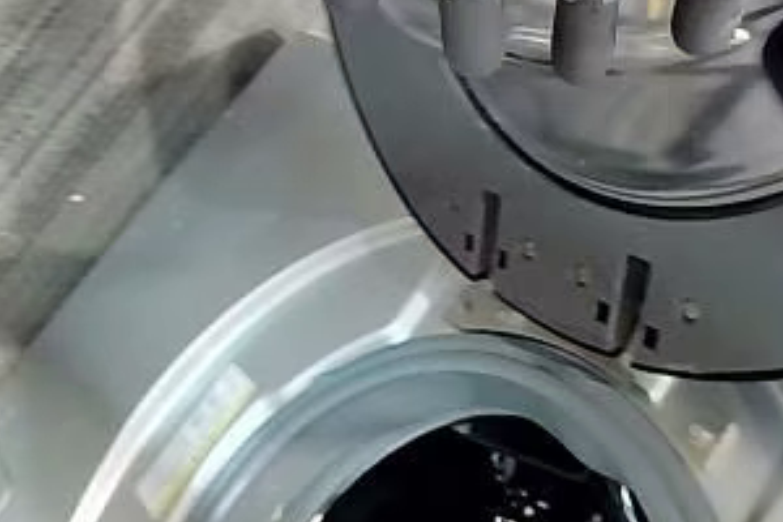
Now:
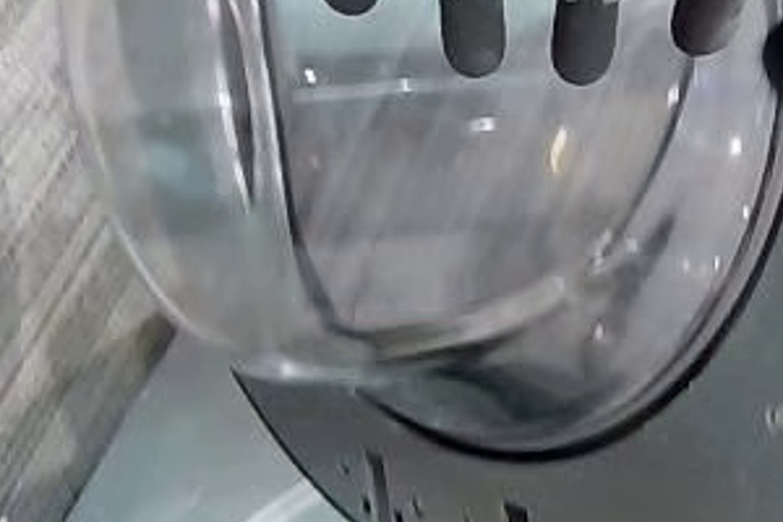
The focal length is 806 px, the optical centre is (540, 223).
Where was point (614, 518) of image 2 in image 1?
[747, 284]
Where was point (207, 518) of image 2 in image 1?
[287, 233]
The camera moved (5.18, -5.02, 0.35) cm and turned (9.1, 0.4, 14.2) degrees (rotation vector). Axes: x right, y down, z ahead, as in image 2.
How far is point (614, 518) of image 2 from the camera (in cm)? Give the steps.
Match in image 1: (747, 284)
Lens distortion: small
Corrected for the turn = (747, 284) rotated by (-9.1, -0.4, -14.2) degrees = (770, 360)
Shift in y = 360 - 518 = -158 px
Pixels from centre = 360 - 223 = 137 px
Depth = (focal length × move down - pixels from centre × move ahead) / shift = (806 × (-5.02) - 137 × 0.35) / (-158) = (-4046.12 - 47.95) / (-158) = -4094.07 / (-158) = 25.9 cm
